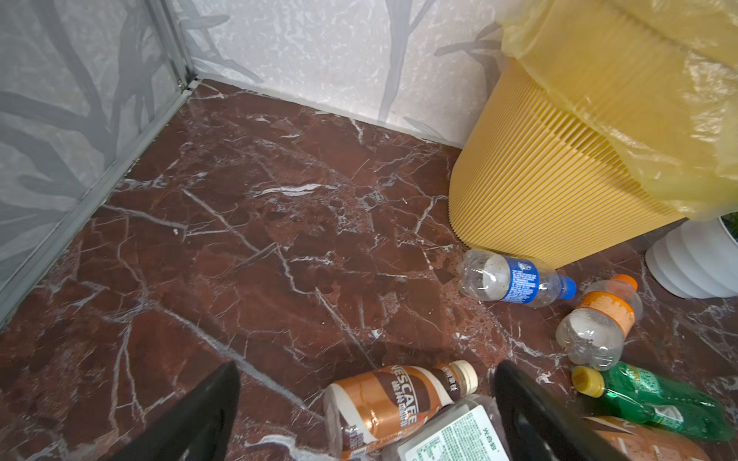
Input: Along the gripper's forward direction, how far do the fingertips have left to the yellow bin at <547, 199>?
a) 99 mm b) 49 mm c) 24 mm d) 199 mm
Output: d) 199 mm
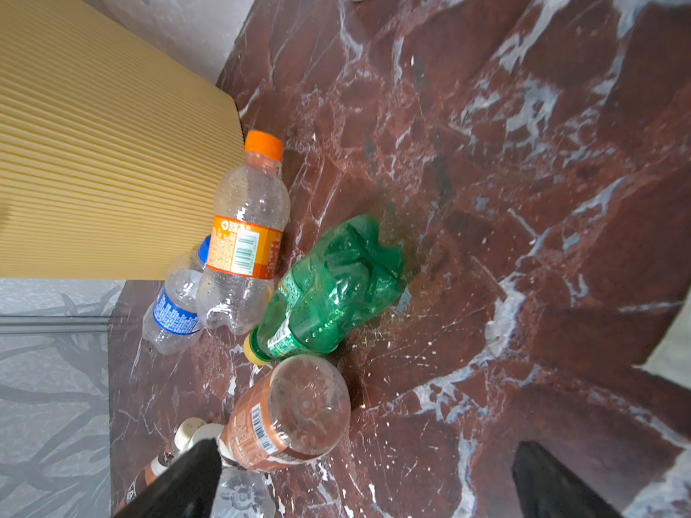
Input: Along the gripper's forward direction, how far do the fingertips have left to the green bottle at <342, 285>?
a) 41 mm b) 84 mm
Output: b) 84 mm
